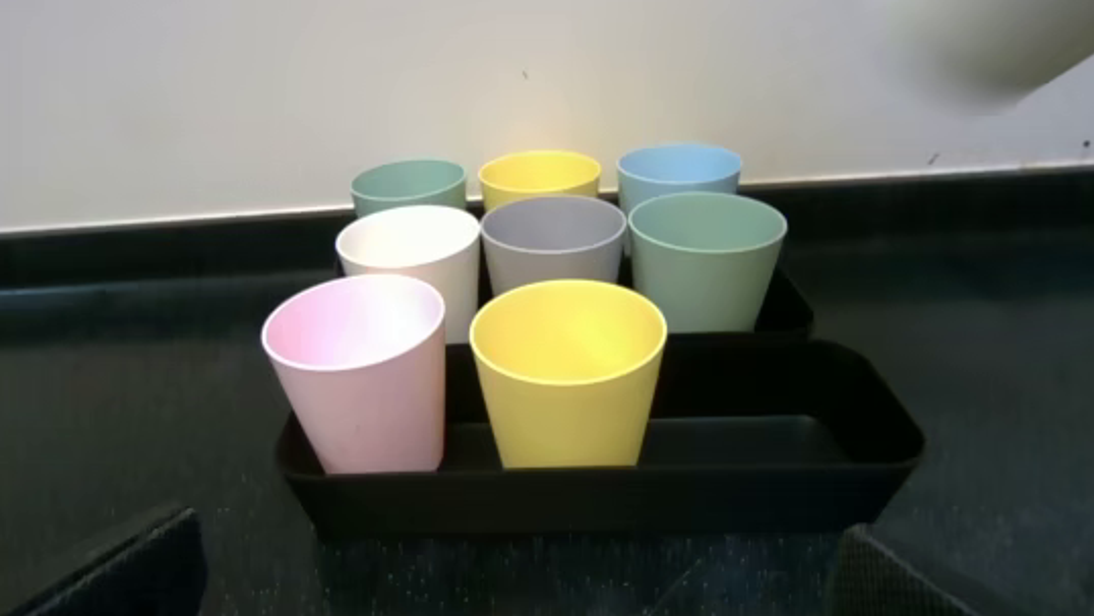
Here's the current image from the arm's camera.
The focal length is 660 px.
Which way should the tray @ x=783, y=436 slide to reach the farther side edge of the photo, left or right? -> left
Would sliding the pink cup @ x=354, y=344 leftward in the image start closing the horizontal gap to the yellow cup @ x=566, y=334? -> no
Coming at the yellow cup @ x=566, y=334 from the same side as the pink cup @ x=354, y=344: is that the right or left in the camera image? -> left
